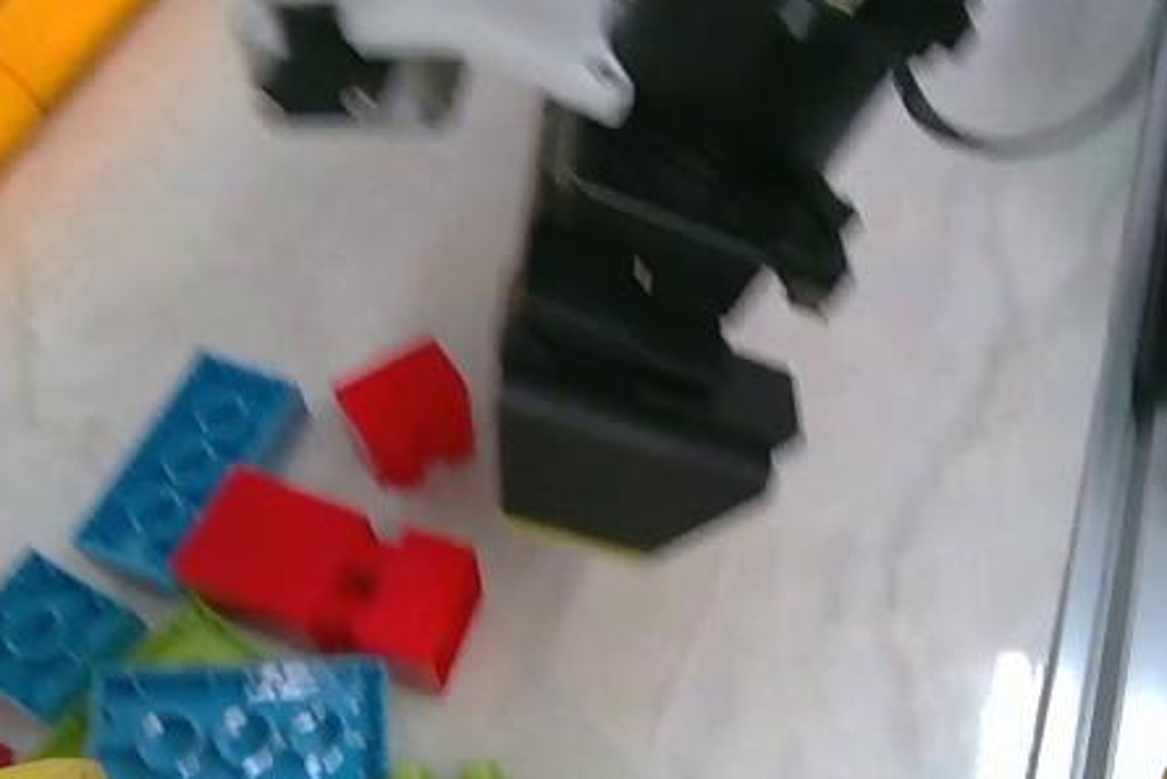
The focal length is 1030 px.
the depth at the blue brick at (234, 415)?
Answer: About 0.284 m.
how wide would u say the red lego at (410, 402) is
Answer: About 0.031 m.
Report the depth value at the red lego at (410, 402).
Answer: About 0.276 m.
